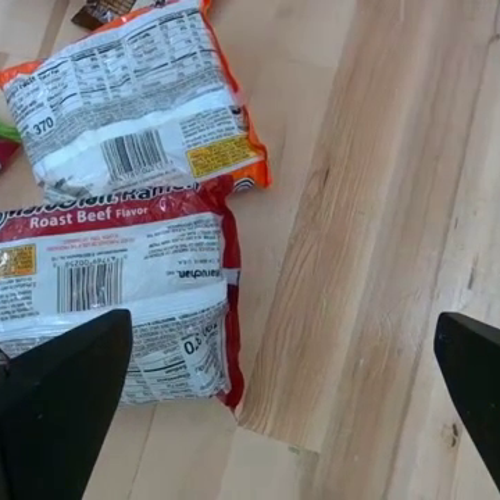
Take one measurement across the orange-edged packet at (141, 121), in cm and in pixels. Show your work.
Physical size ≈ 11.7 cm
Edge pixels: (32, 164), (237, 84)
Size in pixels = √((237 - 32)² + (164 - 84)²) = 220 px
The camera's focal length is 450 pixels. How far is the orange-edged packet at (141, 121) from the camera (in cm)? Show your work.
Depth = focal length · physical size / size in pixels = 450 · 11.7 / 220 = 23.9 cm
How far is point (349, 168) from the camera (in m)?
0.244
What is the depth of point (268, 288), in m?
0.241
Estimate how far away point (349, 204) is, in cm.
24.1
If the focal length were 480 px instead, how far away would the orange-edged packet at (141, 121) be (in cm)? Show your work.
Depth = focal length · physical size / size in pixels = 480 · 11.7 / 220 = 25.5 cm
